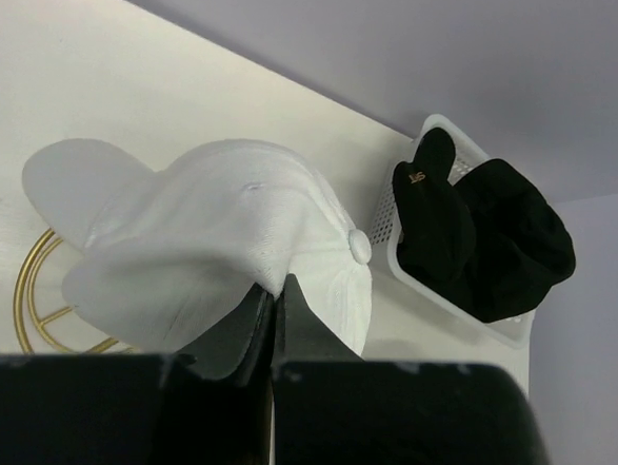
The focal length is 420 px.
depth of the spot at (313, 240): 15.6 centimetres.
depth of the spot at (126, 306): 15.8 centimetres.
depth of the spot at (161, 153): 48.6 centimetres.
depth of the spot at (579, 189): 87.3 centimetres.
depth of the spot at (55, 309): 40.9 centimetres.
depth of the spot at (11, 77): 40.6 centimetres.
